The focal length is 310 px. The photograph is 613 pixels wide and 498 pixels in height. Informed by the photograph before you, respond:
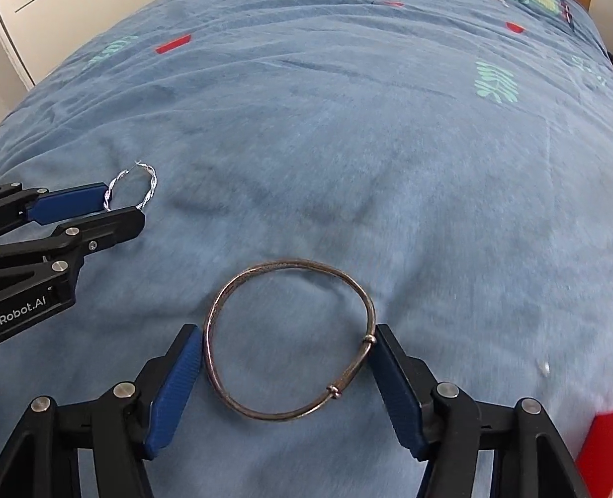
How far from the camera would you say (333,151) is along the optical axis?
0.166 meters

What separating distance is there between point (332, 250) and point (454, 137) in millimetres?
116

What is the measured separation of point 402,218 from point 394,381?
3.21 inches

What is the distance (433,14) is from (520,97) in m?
0.222

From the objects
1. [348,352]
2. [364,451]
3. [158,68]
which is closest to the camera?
[364,451]

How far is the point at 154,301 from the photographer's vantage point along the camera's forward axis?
13.1 cm

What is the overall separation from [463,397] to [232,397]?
0.276 feet

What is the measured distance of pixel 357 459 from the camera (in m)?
0.092

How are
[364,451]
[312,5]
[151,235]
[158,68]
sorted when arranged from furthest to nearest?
[312,5] → [158,68] → [151,235] → [364,451]

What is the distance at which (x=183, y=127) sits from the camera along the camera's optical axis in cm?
18.9

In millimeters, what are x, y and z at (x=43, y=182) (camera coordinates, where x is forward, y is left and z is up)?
(183, 219, 57)

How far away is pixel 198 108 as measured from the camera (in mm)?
198

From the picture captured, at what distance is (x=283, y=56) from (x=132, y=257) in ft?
0.673

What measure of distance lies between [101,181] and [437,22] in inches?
16.90

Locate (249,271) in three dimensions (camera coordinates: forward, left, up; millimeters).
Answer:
(134, 25, -10)

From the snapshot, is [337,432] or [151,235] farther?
[151,235]

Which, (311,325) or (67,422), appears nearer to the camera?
(67,422)

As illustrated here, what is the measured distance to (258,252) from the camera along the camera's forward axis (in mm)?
140

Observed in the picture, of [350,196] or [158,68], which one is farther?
[158,68]

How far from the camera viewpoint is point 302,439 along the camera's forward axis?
98mm

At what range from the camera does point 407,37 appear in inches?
10.23

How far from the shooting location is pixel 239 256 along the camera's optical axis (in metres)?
0.139

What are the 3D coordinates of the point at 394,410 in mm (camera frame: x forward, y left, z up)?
(84, -28, -50)
